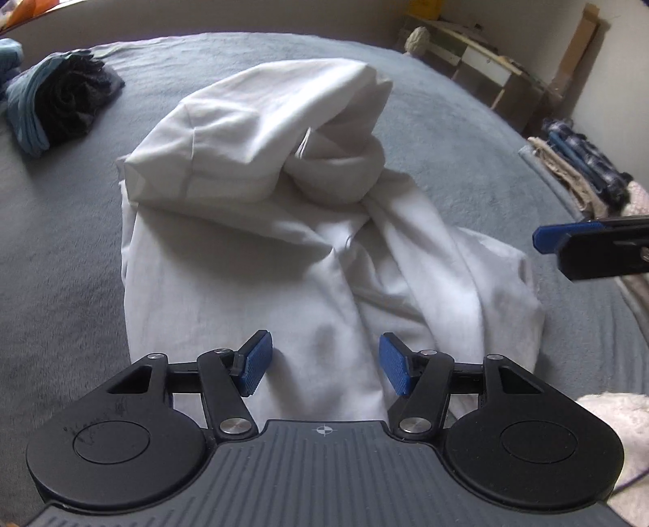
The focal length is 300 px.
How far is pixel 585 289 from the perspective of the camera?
1.030 ft

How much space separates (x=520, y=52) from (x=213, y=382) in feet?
6.964

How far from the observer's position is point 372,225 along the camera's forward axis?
23.5 cm

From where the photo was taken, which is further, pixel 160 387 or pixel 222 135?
pixel 222 135

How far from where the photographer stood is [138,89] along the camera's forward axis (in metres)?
0.324

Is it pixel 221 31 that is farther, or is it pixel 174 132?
pixel 221 31

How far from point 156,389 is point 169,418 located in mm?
14

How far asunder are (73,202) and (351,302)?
246 mm

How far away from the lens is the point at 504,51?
1276mm

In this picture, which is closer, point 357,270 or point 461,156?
point 357,270

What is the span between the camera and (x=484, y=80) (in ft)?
3.793

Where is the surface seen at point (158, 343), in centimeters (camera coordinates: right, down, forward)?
(-8.8, 4.0, 13.8)

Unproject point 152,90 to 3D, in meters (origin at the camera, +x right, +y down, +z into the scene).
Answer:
(-0.248, -0.251, 0.326)

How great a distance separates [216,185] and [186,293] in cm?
7.8

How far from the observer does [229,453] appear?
0.178ft

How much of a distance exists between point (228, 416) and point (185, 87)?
442mm

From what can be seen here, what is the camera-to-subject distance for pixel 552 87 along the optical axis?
113.0 cm

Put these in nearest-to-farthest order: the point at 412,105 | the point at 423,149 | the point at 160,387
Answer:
the point at 160,387 → the point at 423,149 → the point at 412,105

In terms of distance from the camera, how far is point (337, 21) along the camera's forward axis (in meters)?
1.247

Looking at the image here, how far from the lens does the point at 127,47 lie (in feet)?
1.458

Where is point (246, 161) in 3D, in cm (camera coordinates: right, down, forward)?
(-5.4, -7.0, 18.9)

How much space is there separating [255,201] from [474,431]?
0.626ft

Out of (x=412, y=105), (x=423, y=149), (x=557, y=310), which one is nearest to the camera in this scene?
(x=557, y=310)
